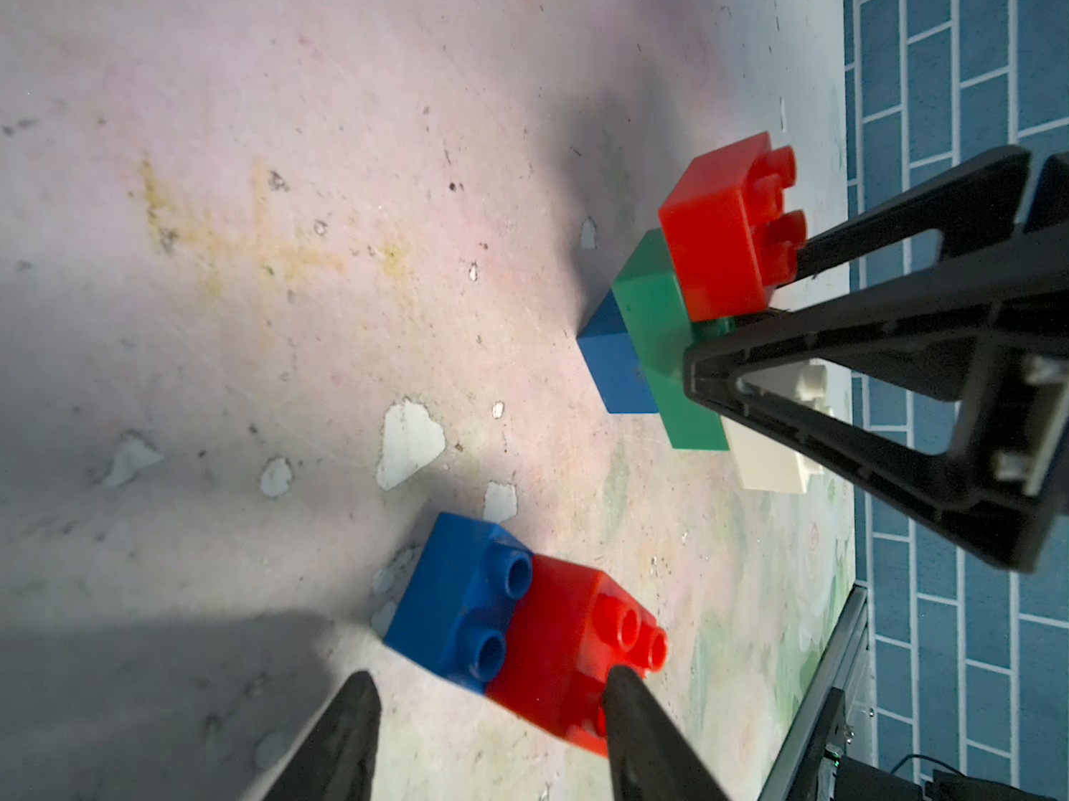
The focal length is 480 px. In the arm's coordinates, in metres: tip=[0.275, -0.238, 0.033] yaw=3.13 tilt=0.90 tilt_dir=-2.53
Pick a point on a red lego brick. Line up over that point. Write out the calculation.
Red lego brick: pixel (583, 629)
Spot straight below the gripper: (485, 672)
Offset right in the image ≈ 0.014 m
Offset up in the image ≈ 0.008 m
Image right, in the arm's axes = (cos(yaw), sin(yaw)) = (cos(3.13), sin(3.13)) = (-1.000, 0.012)
Image up, in the arm's axes = (-sin(yaw), cos(yaw)) = (-0.012, -1.000)
Move = offset right × image right + offset up × image up = 0.014 × (-1.000, 0.012) + 0.008 × (-0.012, -1.000) = (-0.014, -0.008) m
Goal = tip + move = (0.275, -0.238) + (-0.014, -0.008) = (0.261, -0.246) m
Distance to move = √((-0.014)² + (-0.008)²) = 0.016 m
Lined up already (within 0.02 m)? 0.016 < 0.02, so yes
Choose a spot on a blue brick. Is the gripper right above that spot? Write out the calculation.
Blue brick: pixel (473, 575)
Spot straight below the gripper: (485, 672)
Offset right in the image ≈ 0.001 m
Offset up in the image ≈ 0.017 m
Image right, in the arm's axes = (cos(yaw), sin(yaw)) = (cos(3.13), sin(3.13)) = (-1.000, 0.012)
Image up, in the arm's axes = (-sin(yaw), cos(yaw)) = (-0.012, -1.000)
Move = offset right × image right + offset up × image up = 0.001 × (-1.000, 0.012) + 0.017 × (-0.012, -1.000) = (-0.001, -0.017) m
Goal = tip + move = (0.275, -0.238) + (-0.001, -0.017) = (0.274, -0.255) m
Distance to move = √((-0.001)² + (-0.017)²) = 0.017 m
Lined up (within 0.02 m)? 0.017 < 0.02, so yes
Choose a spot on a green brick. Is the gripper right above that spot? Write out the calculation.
Green brick: pixel (645, 285)
Spot straight below the gripper: (485, 672)
Offset right in the image ≈ 0.055 m
Offset up in the image ≈ 0.080 m
Image right, in the arm's axes = (cos(yaw), sin(yaw)) = (cos(3.13), sin(3.13)) = (-1.000, 0.012)
Image up, in the arm's axes = (-sin(yaw), cos(yaw)) = (-0.012, -1.000)
Move = offset right × image right + offset up × image up = 0.055 × (-1.000, 0.012) + 0.080 × (-0.012, -1.000) = (-0.056, -0.079) m
Goal = tip + move = (0.275, -0.238) + (-0.056, -0.079) = (0.219, -0.317) m
Distance to move = √((-0.056)² + (-0.079)²) = 0.097 m
Lined up (within 0.02 m)? 0.097 ≥ 0.02, so no
